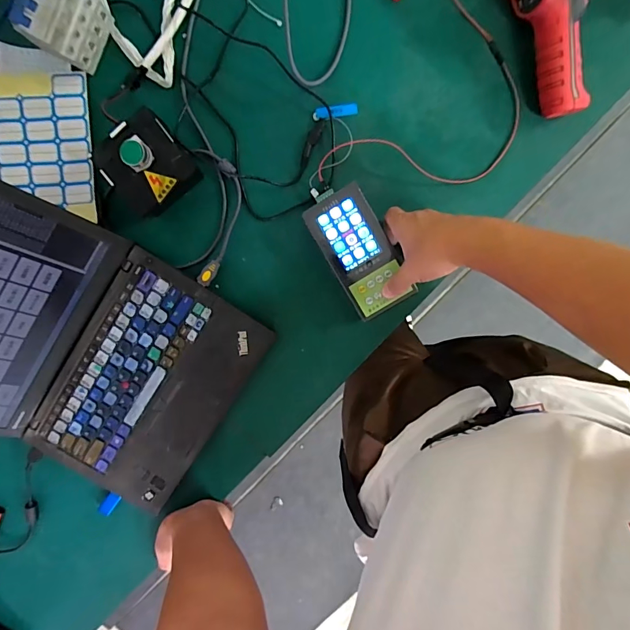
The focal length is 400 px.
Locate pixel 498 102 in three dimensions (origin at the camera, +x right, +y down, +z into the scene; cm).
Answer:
(21.9, -25.4, 49.5)

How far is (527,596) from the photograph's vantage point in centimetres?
20.9

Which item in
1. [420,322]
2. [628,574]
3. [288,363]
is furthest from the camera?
[420,322]

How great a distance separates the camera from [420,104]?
19.45 inches

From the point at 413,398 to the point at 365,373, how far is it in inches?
5.81

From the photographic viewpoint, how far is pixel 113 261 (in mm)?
482

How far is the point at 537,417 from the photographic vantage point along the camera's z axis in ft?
1.202

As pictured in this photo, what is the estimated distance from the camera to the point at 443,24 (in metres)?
0.487

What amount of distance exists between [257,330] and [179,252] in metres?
0.139

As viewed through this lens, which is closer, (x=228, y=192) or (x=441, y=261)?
(x=441, y=261)

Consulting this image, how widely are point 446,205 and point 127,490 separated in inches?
22.15

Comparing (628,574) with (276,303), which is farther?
(276,303)

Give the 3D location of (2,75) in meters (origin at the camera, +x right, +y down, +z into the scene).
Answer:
(-0.383, -0.292, 0.481)

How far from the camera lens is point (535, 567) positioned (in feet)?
0.727

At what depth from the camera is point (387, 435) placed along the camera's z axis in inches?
20.69

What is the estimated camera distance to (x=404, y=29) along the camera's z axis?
0.488m

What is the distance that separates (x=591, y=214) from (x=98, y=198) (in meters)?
1.422

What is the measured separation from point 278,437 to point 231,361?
12.4cm

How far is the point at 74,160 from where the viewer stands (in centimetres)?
49.8

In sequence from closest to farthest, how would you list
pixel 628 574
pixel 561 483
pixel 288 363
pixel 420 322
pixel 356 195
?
pixel 628 574 < pixel 561 483 < pixel 356 195 < pixel 288 363 < pixel 420 322

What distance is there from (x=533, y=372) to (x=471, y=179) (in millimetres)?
246

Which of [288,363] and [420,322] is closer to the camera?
[288,363]

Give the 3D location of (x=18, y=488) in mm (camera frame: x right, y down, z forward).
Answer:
(-413, 242, 544)
